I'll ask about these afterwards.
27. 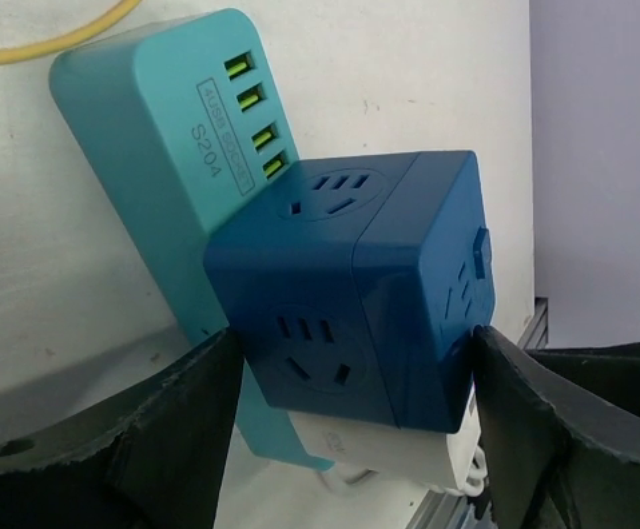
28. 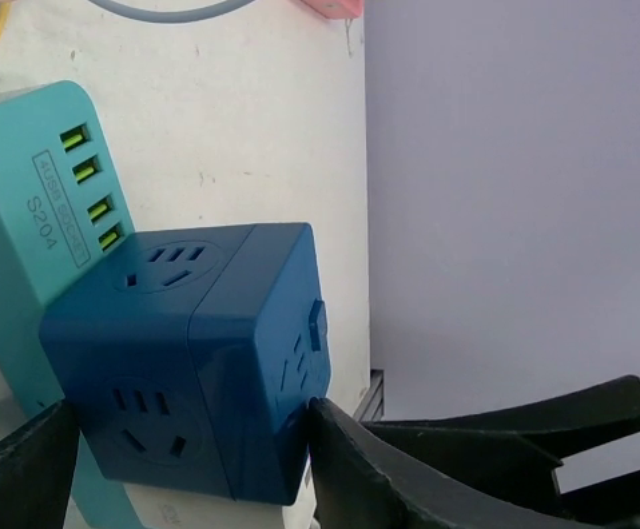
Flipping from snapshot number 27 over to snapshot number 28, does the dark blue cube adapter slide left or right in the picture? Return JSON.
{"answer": "left"}
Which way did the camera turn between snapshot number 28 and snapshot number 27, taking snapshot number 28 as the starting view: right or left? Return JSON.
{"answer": "left"}
